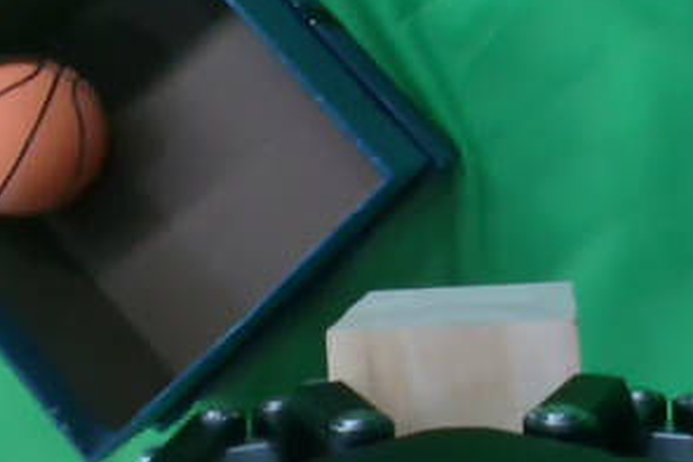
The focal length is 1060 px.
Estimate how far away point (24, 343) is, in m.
0.374
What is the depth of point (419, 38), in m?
0.406
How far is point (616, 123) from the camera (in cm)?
39.5
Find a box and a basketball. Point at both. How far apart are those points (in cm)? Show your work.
Box: at (273, 146), depth ≈ 41.7 cm
Basketball: at (17, 118), depth ≈ 37.6 cm
Offset across the image ≈ 8.3 cm
Depth offset = 41.7 - 37.6 = 4.1 cm
Total distance = sqrt(offset across the image^2 + depth offset^2) = sqrt(8.3^2 + 4.1^2) = 9.3 cm
